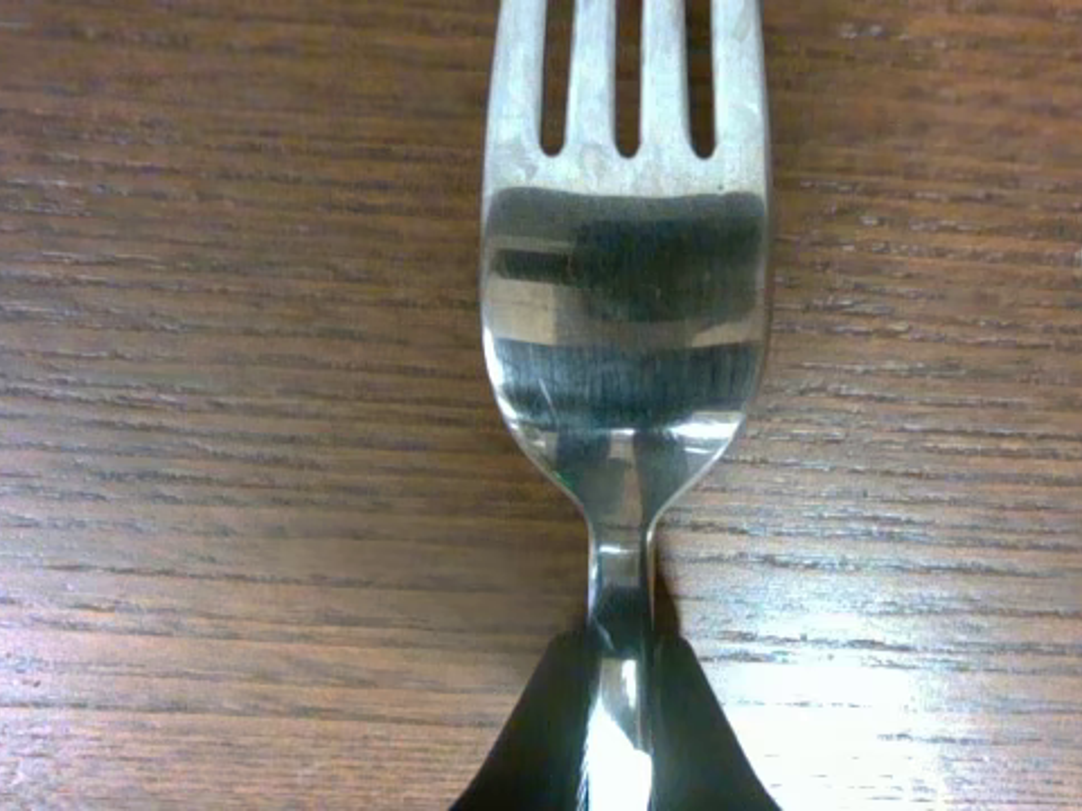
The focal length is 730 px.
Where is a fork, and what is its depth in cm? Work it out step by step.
Location: (627, 237)
Opposite edges: (499, 404), (747, 404)
Size in pixels = 747 - 499 = 248 px
Physical size ~ 2.7 cm
Depth = focal length * physical size / size in pixels = 730 * 2.7 / 248 = 7.9 cm
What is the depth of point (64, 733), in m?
0.102
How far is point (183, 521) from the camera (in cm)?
9.2
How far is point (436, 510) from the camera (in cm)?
9.1
